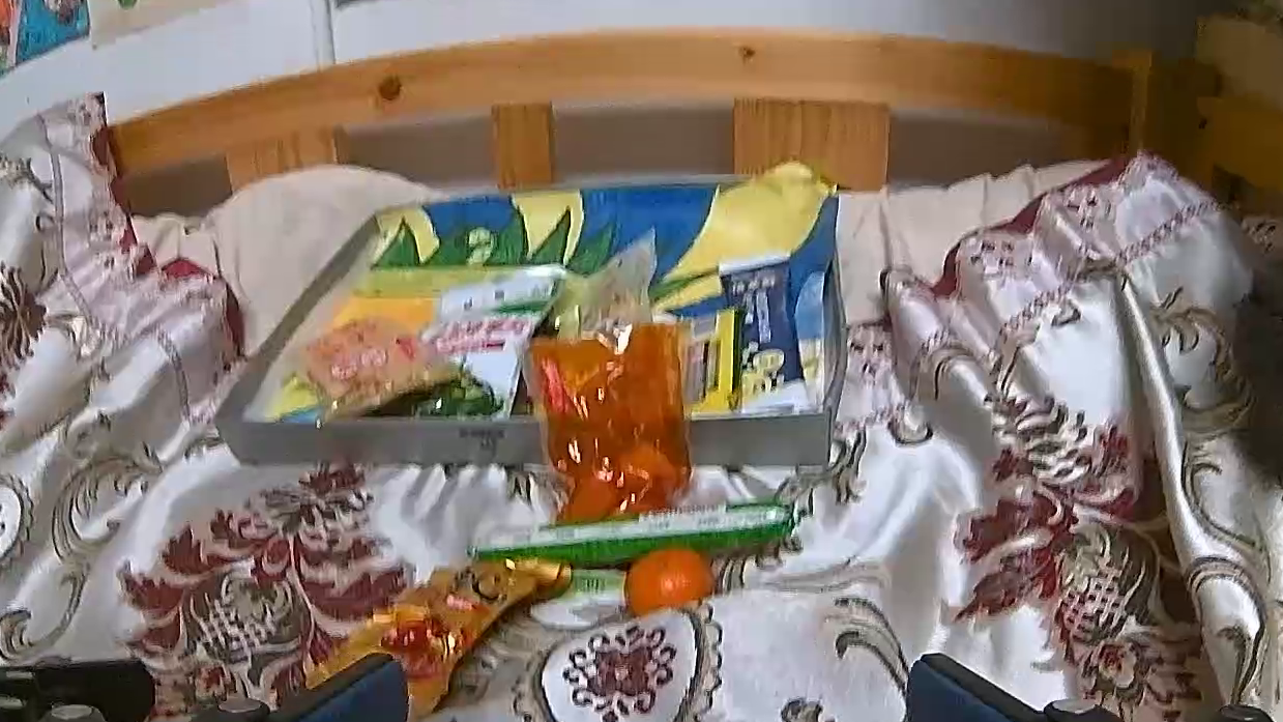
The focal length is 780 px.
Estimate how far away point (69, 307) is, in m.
0.472
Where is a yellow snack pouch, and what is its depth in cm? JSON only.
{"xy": [448, 617], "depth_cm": 29.6}
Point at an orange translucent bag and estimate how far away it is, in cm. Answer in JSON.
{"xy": [612, 413], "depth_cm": 33.7}
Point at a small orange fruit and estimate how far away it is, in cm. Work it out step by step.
Location: (667, 578)
Endpoints: (624, 589), (712, 569)
Size in pixels = sqrt((712 - 624)**2 + (589 - 569)**2) = 90 px
True size ~ 3.5 cm
Depth = focal length * true size / size in pixels = 780 * 3.5 / 90 = 30.3 cm
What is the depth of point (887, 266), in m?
0.447
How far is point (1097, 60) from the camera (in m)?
0.485
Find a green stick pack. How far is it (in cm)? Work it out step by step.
Location: (636, 531)
Endpoints: (479, 560), (797, 520)
Size in pixels = sqrt((797 - 479)**2 + (560 - 520)**2) = 321 px
True size ~ 13.8 cm
Depth = focal length * true size / size in pixels = 780 * 13.8 / 321 = 33.5 cm
